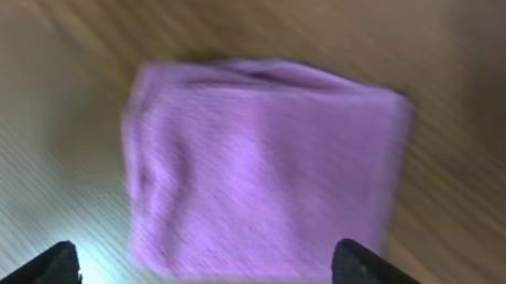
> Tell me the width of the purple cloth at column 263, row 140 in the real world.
approx. 6.6 inches
